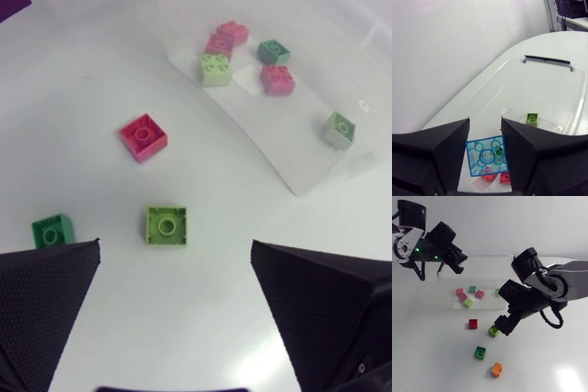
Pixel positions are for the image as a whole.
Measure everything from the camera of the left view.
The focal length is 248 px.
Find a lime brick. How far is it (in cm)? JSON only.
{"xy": [166, 225], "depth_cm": 19.5}
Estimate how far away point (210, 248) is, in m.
0.20
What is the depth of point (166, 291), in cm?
19.1
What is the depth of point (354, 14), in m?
0.36
